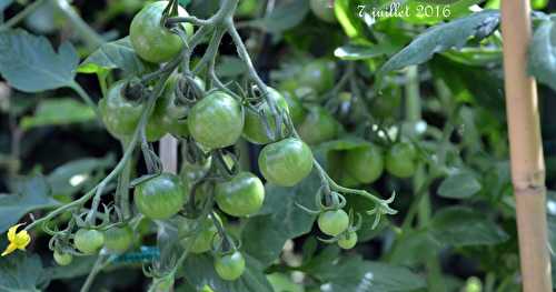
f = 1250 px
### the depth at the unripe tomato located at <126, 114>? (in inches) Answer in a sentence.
I'd say 21.9 inches.

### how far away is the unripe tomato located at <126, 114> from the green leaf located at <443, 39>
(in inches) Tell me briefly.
Around 6.0 inches.

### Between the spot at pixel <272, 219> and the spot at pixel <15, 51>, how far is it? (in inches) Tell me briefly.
About 6.4 inches, straight-line.

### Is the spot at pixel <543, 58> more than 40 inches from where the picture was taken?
No

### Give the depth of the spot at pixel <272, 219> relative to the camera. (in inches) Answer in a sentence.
It's roughly 25.6 inches from the lens.

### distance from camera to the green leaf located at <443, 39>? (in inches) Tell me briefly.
Around 23.1 inches.

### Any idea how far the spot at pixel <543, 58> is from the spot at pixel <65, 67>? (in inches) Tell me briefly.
About 10.5 inches, straight-line.

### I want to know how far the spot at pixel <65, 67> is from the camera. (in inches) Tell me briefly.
26.3 inches.

